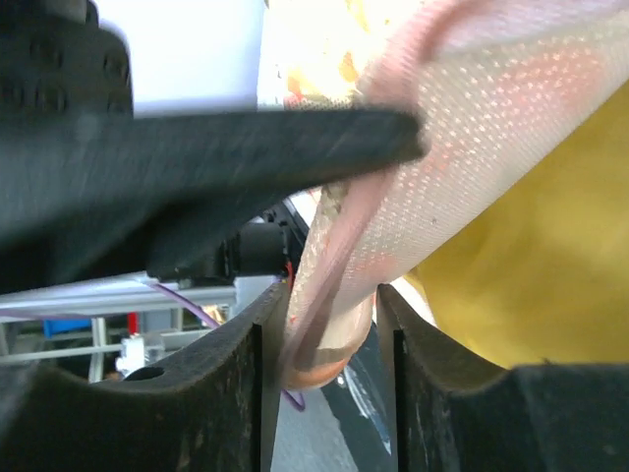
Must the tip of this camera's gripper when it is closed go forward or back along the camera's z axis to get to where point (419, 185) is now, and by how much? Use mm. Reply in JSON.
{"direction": "back", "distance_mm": 53}

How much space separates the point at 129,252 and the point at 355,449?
31.7cm

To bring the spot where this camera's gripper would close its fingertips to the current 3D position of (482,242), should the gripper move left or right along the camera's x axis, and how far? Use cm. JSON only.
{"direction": "right", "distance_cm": 6.2}

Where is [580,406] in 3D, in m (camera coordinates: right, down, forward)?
(0.020, 0.013, 0.030)

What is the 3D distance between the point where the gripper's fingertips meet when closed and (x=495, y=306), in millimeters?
67

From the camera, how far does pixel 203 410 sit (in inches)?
2.47

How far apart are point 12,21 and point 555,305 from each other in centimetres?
16.7

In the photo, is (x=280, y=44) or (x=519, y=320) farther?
(x=280, y=44)

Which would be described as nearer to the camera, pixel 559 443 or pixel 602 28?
pixel 559 443

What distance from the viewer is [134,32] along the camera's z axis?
1.998 feet

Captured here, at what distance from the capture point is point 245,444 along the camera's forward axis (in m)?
0.09

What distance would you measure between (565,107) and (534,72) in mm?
17

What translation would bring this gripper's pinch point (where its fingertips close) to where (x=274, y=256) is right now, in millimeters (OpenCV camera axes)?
(-50, 3, 336)

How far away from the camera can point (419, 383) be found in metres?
0.07

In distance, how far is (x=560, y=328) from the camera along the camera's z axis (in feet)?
0.44

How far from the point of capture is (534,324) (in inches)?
5.71

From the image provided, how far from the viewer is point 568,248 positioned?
0.444 feet

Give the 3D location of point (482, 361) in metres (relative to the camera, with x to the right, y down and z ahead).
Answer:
(0.032, 0.024, 0.078)

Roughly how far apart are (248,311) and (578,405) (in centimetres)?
9.4

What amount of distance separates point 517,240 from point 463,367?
0.316 ft

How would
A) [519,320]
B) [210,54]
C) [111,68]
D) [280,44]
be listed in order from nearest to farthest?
[111,68]
[519,320]
[280,44]
[210,54]

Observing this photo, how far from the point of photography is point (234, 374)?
0.261 ft

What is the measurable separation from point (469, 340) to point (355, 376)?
7.45 inches

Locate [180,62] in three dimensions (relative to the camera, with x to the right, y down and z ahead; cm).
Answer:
(-19.6, -25.5, 64.3)

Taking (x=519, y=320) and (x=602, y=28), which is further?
(x=519, y=320)

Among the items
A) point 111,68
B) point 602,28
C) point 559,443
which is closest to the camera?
point 559,443

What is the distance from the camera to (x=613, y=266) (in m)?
0.12
